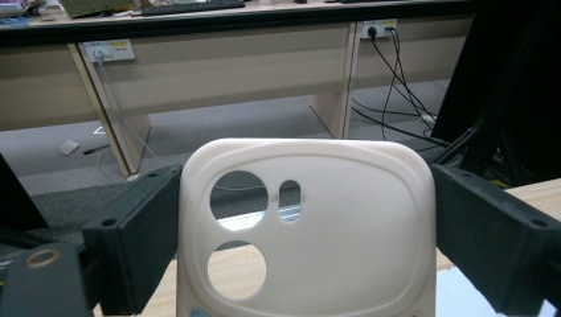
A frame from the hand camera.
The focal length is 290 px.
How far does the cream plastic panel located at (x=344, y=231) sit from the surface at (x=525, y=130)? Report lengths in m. 1.40m
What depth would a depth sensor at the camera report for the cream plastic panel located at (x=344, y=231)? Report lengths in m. 0.09m
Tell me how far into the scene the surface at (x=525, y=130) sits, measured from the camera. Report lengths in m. 1.12m
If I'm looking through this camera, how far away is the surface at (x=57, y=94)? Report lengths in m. 1.25m
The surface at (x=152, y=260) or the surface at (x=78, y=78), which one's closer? The surface at (x=152, y=260)
